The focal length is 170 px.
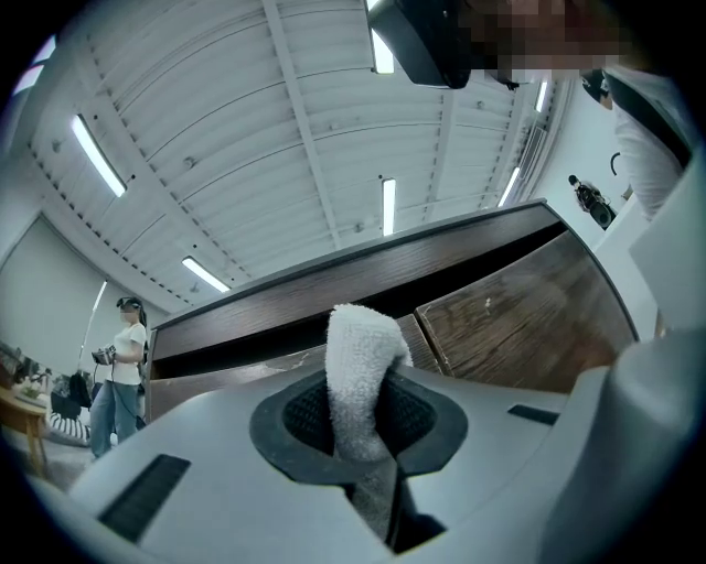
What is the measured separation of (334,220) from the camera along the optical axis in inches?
108.10

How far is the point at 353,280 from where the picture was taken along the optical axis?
187 mm

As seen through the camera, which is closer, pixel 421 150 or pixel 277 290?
pixel 277 290

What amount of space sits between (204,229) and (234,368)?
311.4 centimetres

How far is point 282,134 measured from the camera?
1.550 m

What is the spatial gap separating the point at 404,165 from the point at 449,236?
2.868 meters

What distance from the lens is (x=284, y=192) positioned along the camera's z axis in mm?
2171

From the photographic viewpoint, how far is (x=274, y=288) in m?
0.196

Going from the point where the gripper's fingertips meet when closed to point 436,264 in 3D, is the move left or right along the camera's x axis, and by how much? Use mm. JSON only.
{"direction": "right", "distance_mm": 88}

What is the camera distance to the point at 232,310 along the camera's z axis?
0.185 m

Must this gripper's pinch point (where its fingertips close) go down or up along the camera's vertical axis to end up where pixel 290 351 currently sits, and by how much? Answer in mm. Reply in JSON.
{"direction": "down", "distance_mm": 25}

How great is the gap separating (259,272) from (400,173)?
335.6cm

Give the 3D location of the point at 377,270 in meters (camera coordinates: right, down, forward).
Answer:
(0.028, -0.009, 0.190)

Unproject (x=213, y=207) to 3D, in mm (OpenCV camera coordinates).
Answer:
(-2055, -1033, 1910)

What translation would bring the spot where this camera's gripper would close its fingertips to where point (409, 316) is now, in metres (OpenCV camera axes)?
(0.048, -0.014, 0.049)

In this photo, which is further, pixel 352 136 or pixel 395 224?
pixel 395 224

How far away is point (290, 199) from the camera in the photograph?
7.564ft

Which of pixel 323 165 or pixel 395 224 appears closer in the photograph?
pixel 323 165

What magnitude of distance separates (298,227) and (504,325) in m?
2.992

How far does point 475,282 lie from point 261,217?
2877mm

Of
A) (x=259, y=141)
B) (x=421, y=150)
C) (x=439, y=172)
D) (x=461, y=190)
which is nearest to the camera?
(x=259, y=141)

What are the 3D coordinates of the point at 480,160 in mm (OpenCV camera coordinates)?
(2600, -2423, 2497)

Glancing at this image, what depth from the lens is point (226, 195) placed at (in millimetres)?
1868

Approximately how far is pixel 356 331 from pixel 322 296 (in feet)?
0.355

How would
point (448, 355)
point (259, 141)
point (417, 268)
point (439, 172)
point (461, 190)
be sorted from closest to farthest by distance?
point (448, 355), point (417, 268), point (259, 141), point (439, 172), point (461, 190)

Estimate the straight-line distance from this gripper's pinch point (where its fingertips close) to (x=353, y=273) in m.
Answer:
0.100

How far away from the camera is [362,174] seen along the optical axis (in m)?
2.308
